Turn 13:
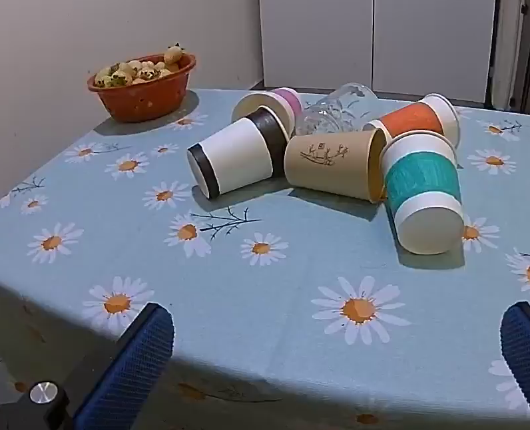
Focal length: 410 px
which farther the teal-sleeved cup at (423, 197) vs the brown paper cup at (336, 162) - the brown paper cup
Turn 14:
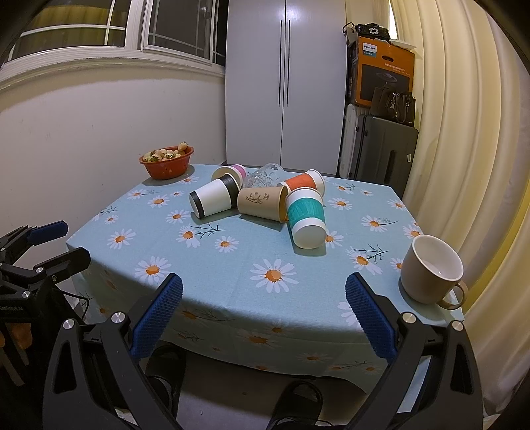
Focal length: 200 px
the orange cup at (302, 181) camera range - 42.4cm
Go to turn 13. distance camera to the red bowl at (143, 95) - 57.4cm
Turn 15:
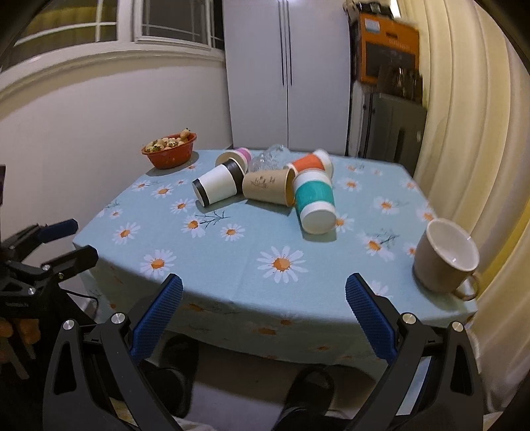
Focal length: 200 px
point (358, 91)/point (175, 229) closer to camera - point (175, 229)
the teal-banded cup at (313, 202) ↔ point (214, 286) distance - 18.0cm
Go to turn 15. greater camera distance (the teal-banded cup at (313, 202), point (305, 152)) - point (305, 152)
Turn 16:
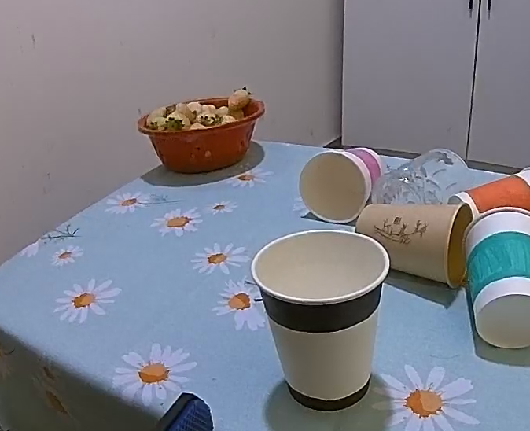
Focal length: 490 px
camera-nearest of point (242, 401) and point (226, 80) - point (242, 401)
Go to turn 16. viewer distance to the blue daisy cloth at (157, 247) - 49.1cm
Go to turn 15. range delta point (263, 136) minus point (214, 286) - 142.8cm
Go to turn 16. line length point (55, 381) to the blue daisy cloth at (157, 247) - 18.0cm
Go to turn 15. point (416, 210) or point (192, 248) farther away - point (416, 210)
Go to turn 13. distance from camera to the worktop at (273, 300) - 29.4cm
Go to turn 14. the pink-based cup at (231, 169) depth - 44.6cm
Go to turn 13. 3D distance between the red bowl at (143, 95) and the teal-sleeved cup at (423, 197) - 44.5cm
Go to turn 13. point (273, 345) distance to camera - 26.1cm
